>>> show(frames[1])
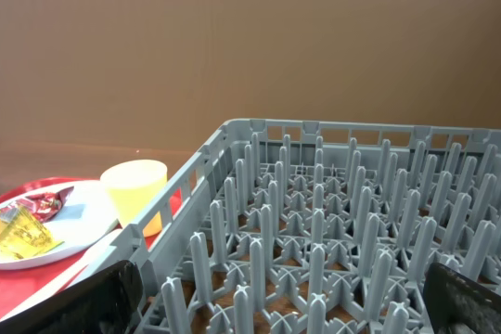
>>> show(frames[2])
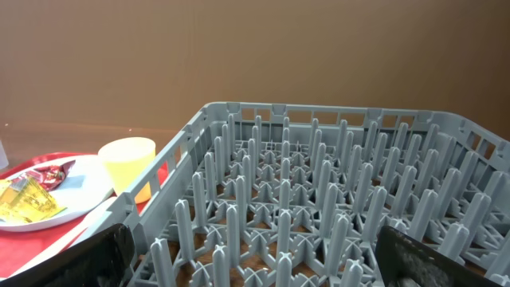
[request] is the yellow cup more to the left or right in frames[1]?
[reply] left
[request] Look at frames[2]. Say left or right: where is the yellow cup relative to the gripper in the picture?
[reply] left
